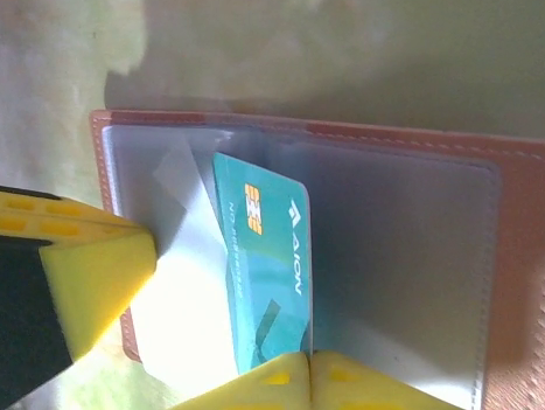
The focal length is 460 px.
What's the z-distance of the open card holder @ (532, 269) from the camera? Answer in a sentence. The depth at the open card holder @ (532, 269) is 8.8 centimetres.
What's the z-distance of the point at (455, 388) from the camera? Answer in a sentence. The depth at the point at (455, 388) is 10.5 centimetres.
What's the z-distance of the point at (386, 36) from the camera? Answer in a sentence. The depth at the point at (386, 36) is 9.6 centimetres.
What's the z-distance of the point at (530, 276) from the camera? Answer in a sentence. The depth at the point at (530, 276) is 8.8 centimetres.
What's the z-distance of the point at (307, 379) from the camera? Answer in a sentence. The depth at the point at (307, 379) is 7.8 centimetres.
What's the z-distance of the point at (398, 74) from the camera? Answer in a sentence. The depth at the point at (398, 74) is 9.7 centimetres.
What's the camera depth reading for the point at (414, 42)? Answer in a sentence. Along the camera's viewing axis, the point at (414, 42) is 9.3 centimetres out.
